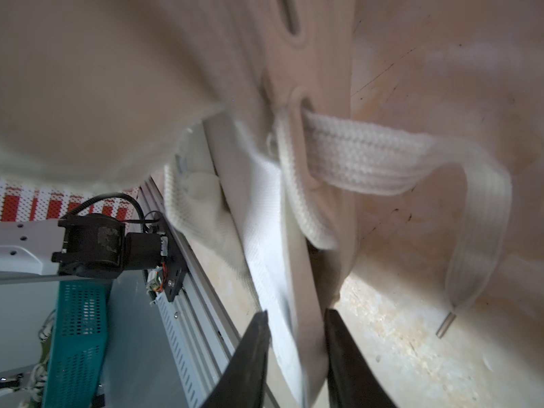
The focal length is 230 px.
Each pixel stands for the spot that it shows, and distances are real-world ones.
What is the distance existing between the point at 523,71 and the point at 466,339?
14.7 cm

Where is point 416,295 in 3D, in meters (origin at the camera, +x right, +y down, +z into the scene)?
(0.096, 0.057, 0.143)

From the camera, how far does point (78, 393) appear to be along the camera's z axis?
2.038 feet

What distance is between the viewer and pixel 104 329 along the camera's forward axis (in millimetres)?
675

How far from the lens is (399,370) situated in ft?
0.48

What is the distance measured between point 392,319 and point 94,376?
802 mm

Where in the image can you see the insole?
(272, 268)

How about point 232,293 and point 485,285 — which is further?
point 232,293

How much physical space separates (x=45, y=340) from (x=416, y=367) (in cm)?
96.2

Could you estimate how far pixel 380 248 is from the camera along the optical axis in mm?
165

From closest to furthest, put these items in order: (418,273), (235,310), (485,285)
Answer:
1. (485,285)
2. (418,273)
3. (235,310)

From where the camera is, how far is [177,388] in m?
0.36

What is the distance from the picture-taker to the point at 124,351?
575mm

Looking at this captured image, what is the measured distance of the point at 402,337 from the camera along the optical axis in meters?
0.15

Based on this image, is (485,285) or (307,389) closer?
(307,389)

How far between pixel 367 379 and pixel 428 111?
0.17 metres

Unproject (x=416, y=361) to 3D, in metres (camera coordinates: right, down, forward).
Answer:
(0.093, 0.094, 0.138)

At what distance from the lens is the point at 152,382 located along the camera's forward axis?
0.43m
